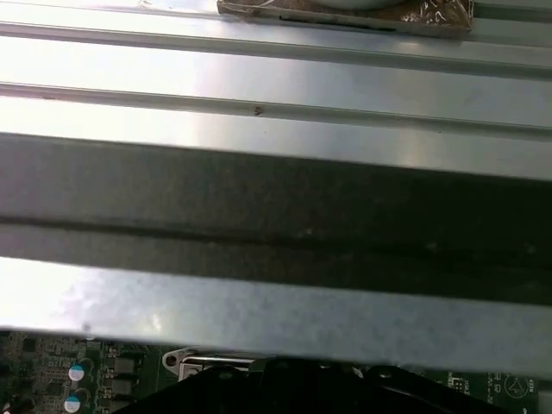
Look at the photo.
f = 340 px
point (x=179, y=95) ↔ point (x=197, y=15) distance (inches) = 2.2
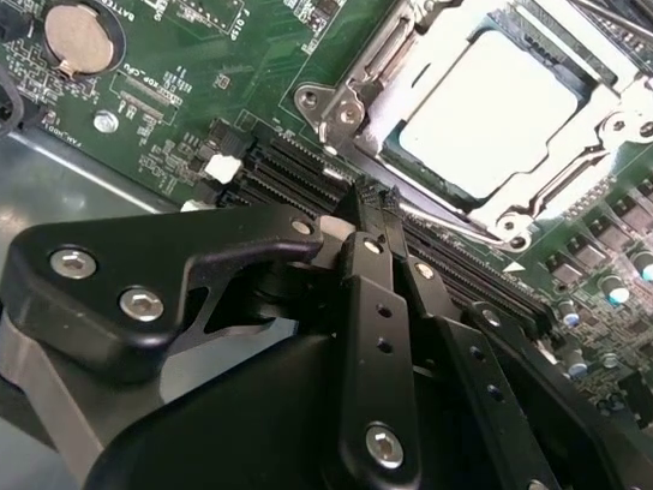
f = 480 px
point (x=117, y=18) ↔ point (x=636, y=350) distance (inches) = 9.5
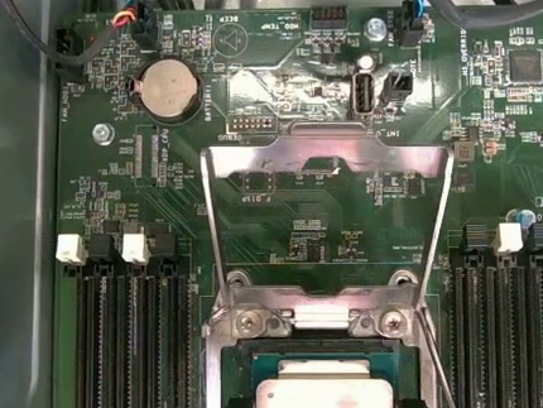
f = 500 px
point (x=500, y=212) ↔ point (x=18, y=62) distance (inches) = 6.4
